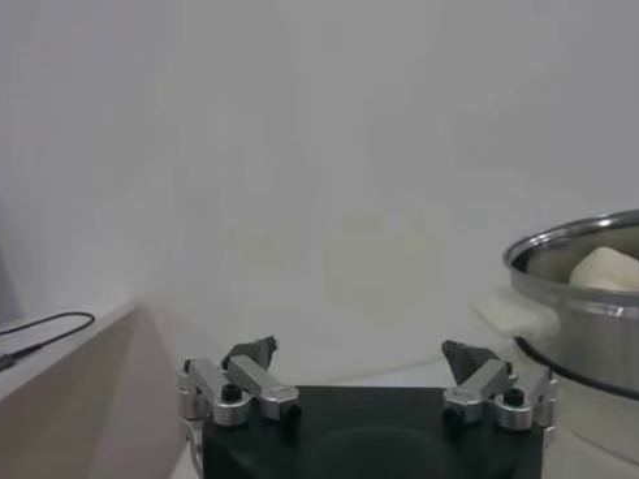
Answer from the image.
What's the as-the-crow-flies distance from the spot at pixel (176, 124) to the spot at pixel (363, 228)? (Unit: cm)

32.6 centimetres

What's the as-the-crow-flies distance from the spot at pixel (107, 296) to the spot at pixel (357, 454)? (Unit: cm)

67.2 centimetres

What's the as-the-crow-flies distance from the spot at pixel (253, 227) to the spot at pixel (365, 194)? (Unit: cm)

18.0 centimetres

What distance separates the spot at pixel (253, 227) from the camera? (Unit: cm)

67.3 centimetres

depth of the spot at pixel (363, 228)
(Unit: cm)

66.1 centimetres

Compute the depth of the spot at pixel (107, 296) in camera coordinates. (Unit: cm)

70.2 centimetres

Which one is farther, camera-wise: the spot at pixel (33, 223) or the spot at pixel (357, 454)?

The spot at pixel (33, 223)

